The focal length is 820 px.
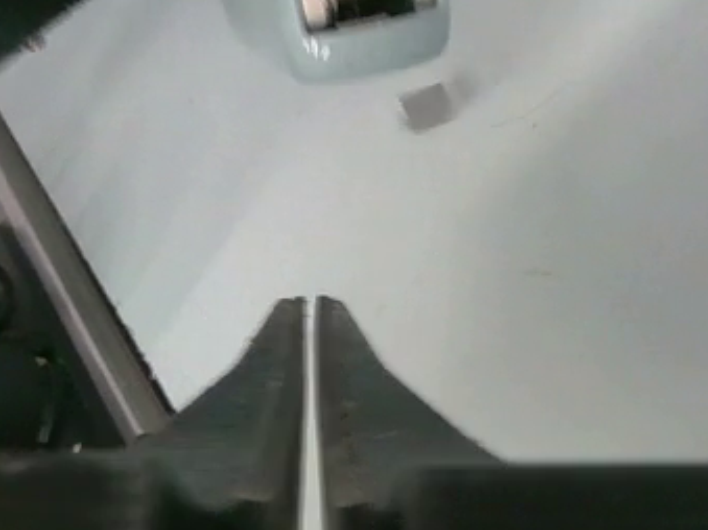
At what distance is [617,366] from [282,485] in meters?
0.178

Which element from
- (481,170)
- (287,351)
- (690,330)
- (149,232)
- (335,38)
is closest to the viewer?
(287,351)

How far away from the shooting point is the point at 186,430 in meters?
0.085

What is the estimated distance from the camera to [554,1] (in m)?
0.255

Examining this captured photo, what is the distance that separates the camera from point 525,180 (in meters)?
0.253

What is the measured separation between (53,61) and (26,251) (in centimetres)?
10.5

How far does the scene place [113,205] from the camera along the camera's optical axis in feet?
1.228

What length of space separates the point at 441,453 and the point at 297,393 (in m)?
0.025

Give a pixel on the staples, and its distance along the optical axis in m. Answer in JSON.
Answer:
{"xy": [431, 103], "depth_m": 0.277}

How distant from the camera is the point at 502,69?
10.35 inches

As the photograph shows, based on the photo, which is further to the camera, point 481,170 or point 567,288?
point 481,170

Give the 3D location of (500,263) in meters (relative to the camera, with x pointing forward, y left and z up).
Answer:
(0.254, -0.045, 0.001)

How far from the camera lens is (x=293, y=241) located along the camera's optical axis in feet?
1.004

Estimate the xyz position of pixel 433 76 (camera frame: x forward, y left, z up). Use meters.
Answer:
(0.278, -0.027, 0.066)

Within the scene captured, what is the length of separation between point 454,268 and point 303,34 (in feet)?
0.444

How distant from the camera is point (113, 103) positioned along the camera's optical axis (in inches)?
15.16

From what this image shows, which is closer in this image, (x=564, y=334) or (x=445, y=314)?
(x=564, y=334)

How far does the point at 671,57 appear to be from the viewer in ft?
0.758
